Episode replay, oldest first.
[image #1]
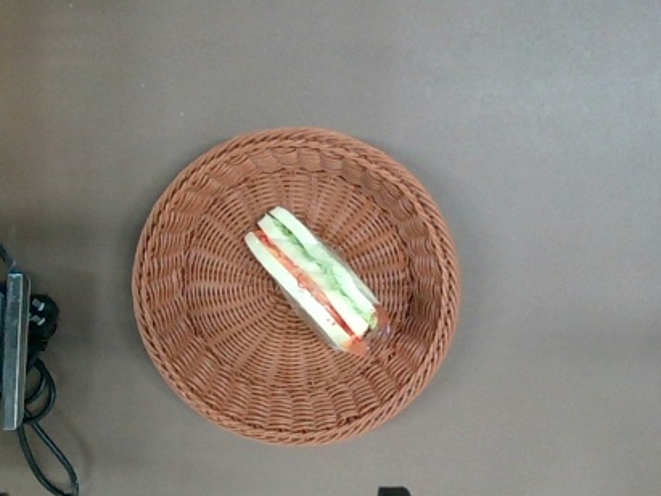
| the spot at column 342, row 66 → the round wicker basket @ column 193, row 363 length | 0.311 metres |
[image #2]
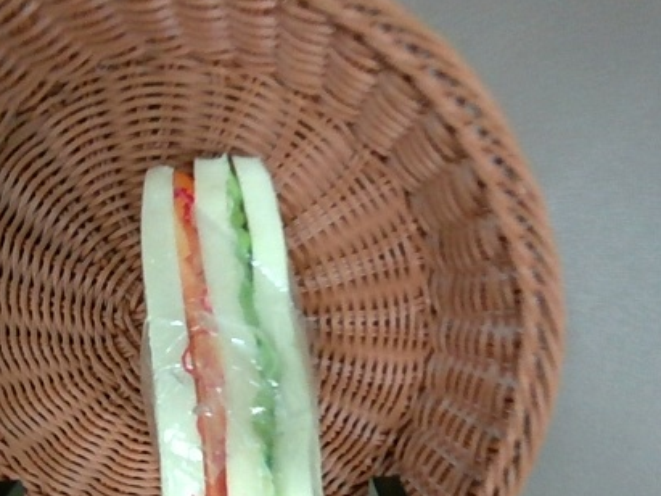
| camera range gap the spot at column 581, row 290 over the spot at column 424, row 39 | 0.074 metres |
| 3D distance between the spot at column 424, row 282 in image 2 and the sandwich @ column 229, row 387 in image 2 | 0.114 metres |
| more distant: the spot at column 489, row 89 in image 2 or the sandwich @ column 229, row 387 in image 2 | The spot at column 489, row 89 in image 2 |
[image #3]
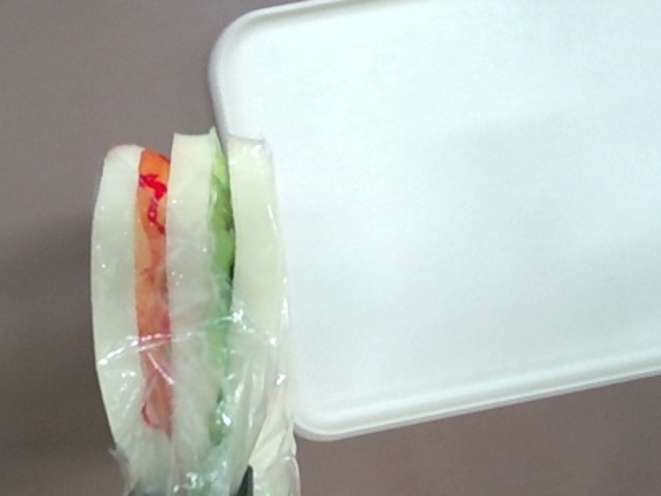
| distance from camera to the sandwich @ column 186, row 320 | 0.142 metres |
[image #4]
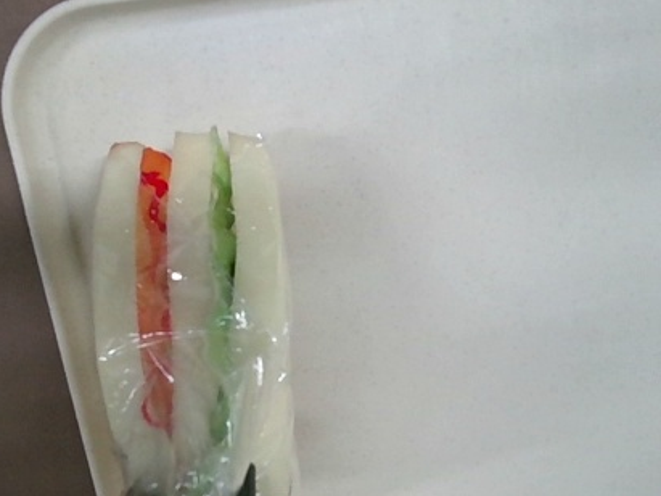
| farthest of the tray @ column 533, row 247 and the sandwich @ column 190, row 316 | The tray |
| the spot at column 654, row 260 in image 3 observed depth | 0.425 metres |
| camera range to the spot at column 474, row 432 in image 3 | 0.437 metres |
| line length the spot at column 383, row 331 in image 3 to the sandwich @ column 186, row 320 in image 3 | 0.277 metres |
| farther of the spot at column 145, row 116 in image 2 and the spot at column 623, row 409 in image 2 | The spot at column 623, row 409 in image 2 |
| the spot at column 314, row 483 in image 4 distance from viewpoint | 0.241 metres |
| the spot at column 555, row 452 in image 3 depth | 0.449 metres |
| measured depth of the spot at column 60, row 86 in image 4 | 0.202 metres |
